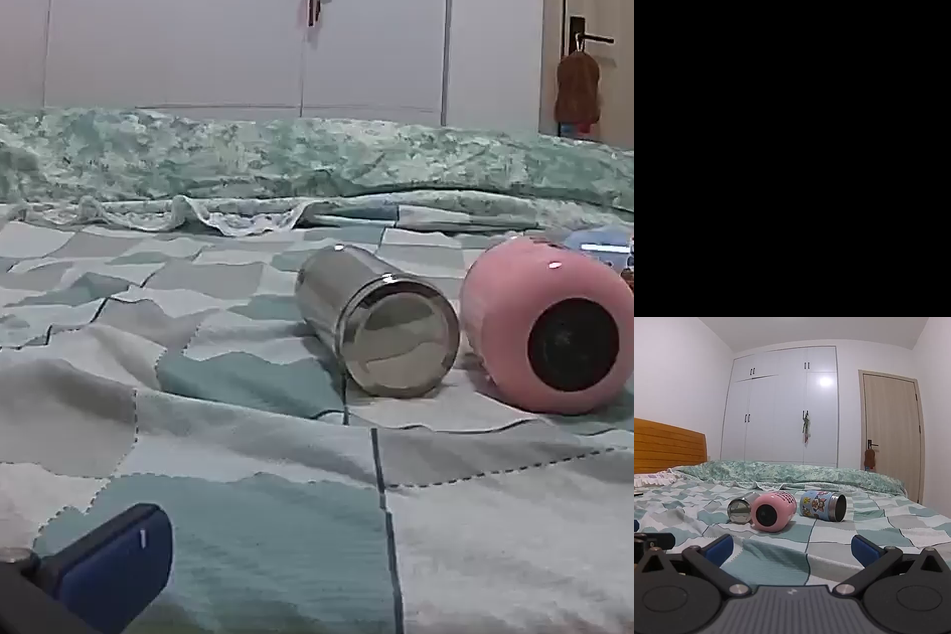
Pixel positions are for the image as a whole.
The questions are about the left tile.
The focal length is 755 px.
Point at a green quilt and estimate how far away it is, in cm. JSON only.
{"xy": [265, 157], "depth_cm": 112.9}
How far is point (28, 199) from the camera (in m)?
1.039
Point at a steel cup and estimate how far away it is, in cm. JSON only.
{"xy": [380, 318], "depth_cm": 36.8}
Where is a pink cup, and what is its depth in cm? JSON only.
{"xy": [554, 323], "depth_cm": 34.2}
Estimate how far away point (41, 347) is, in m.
0.387
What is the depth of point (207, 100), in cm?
214.5
